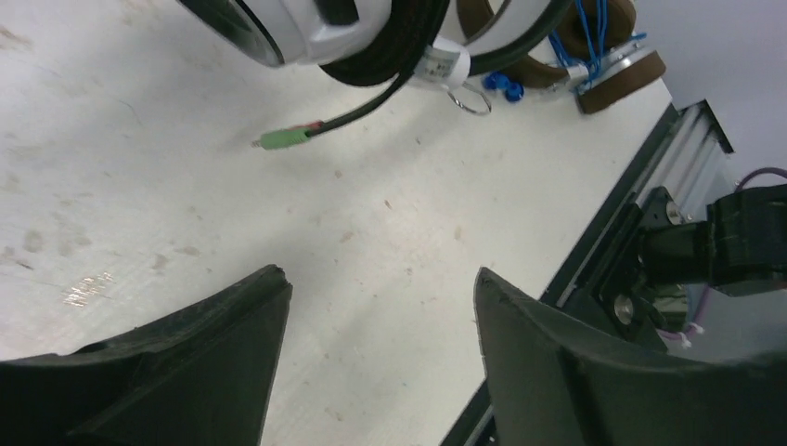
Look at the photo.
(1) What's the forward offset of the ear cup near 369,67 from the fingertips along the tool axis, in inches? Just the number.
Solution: 1.7
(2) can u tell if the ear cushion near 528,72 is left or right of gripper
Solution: right
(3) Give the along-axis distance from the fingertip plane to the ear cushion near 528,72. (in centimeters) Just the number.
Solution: 25.7
